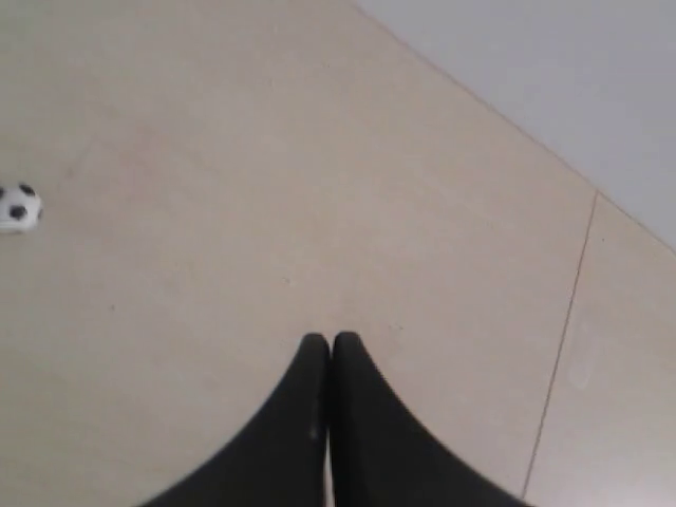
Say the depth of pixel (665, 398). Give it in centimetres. 61.4
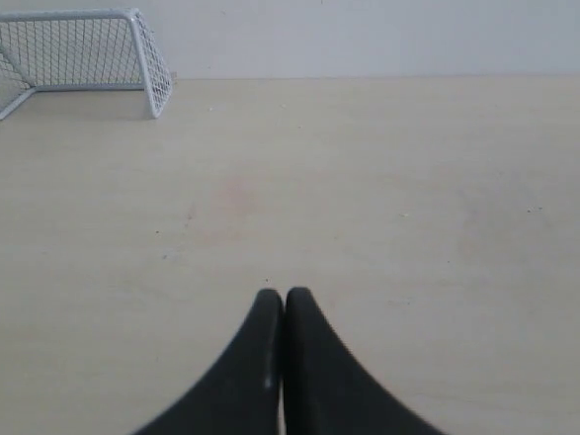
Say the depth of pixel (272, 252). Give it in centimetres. 39.4
